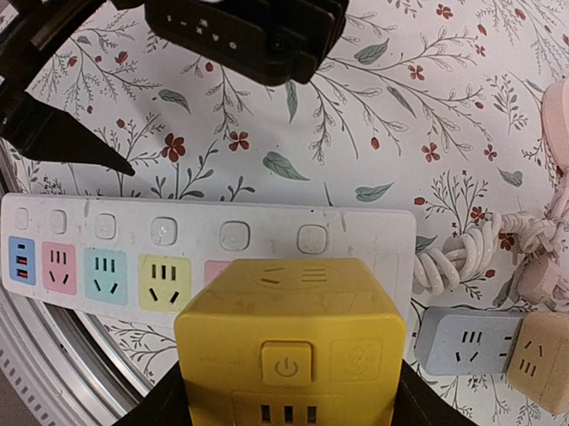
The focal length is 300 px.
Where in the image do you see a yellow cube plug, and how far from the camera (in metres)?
(289, 351), 0.067 metres

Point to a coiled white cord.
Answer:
[462,253]

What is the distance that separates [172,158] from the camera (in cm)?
19.5

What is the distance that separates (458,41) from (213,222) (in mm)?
237

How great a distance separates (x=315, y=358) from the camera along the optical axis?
0.068 metres

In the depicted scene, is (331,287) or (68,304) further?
(68,304)

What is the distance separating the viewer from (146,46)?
19.9cm

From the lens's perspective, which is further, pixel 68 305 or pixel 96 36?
pixel 96 36

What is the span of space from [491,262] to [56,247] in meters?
0.310

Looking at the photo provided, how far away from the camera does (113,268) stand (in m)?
0.163

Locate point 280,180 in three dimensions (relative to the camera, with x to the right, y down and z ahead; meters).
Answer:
(-0.004, -0.020, 0.194)

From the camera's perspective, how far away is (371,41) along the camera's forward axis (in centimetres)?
19.7

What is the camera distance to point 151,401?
0.201ft

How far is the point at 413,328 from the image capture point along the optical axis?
18.9 cm

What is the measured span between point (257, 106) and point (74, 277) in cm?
16.9

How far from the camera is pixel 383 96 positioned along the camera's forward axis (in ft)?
0.640

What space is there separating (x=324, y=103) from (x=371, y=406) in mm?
179

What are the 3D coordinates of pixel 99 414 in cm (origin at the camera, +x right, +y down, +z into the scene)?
(-16.3, 17.8, 18.8)
